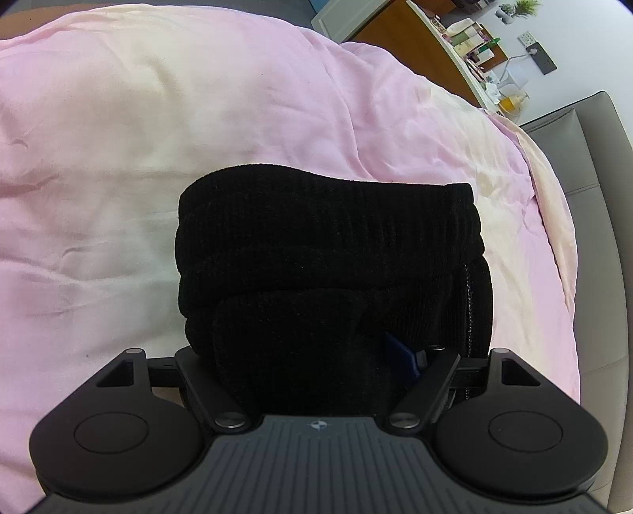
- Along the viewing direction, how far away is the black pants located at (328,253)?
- about 9.1 centimeters
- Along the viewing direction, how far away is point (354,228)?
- about 9.5 centimeters
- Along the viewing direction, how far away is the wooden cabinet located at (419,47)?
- about 85.3 centimeters
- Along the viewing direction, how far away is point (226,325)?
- about 8.1 centimeters
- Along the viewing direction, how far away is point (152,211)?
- about 12.8 centimeters
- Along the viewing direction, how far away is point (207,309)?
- about 8.5 centimeters
